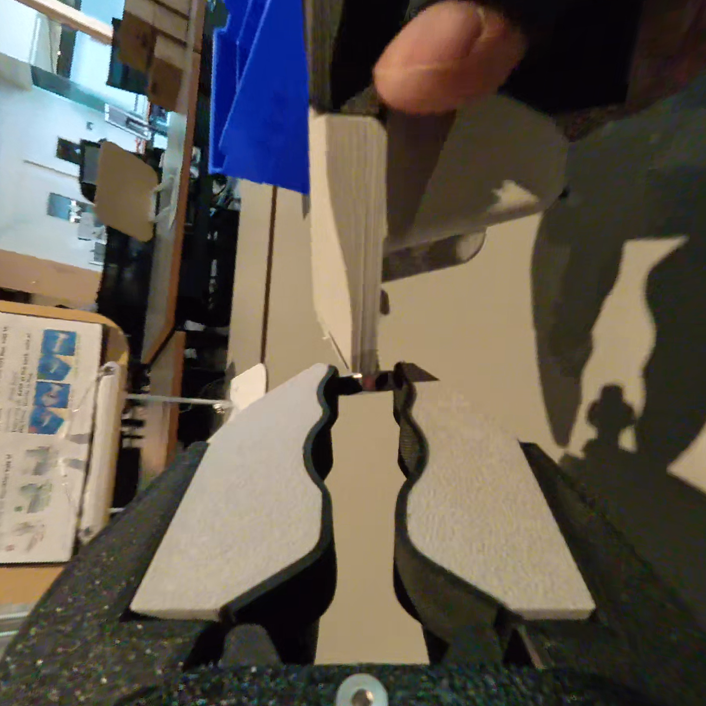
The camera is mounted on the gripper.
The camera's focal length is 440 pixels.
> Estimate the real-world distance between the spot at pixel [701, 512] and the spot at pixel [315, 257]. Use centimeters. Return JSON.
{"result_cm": 15.0}
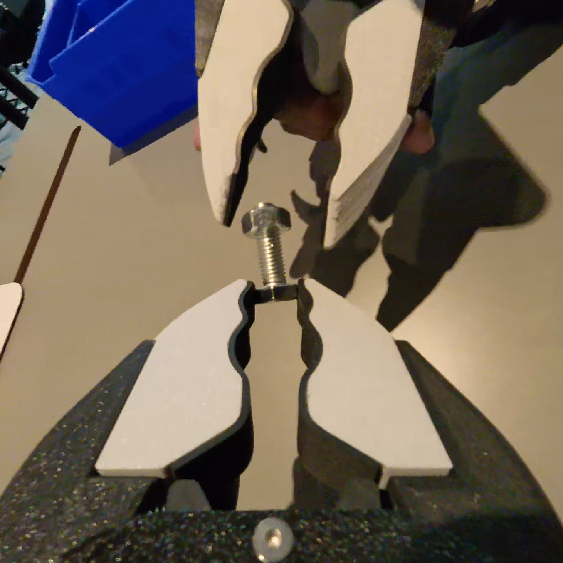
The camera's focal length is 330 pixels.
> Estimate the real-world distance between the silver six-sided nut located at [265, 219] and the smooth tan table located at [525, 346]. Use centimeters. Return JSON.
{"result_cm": 14.3}
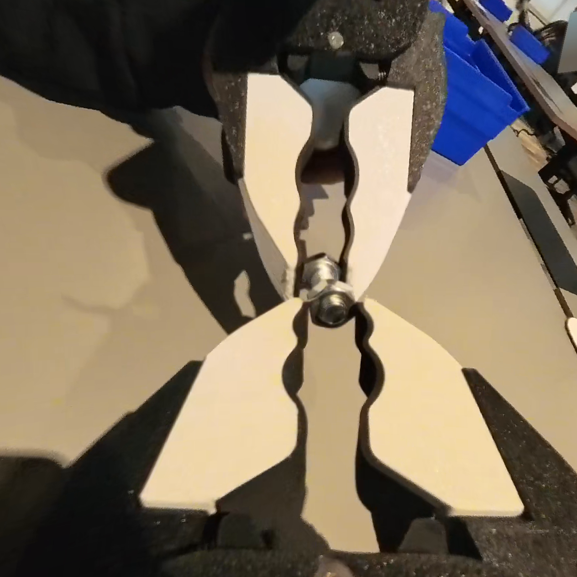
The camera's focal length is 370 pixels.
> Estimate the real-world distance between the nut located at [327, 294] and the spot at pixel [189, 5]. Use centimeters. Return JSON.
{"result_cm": 19.7}
